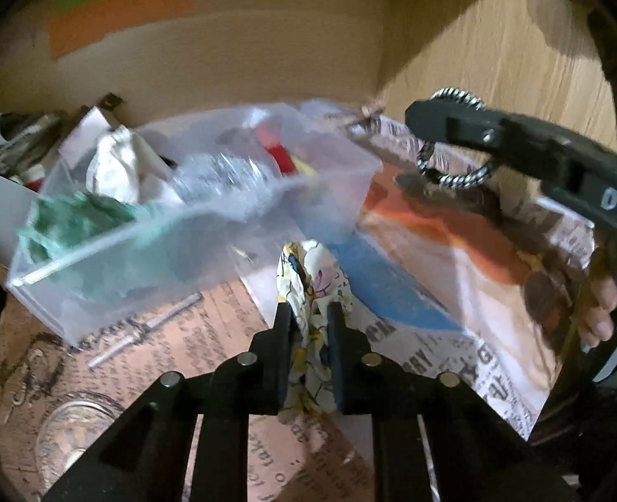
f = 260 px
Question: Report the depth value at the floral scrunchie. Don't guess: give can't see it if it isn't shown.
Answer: 0.131 m

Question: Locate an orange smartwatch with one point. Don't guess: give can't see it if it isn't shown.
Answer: can't see it

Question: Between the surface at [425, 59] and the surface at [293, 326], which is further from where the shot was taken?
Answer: the surface at [425, 59]

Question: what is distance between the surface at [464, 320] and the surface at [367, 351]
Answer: 0.114 m

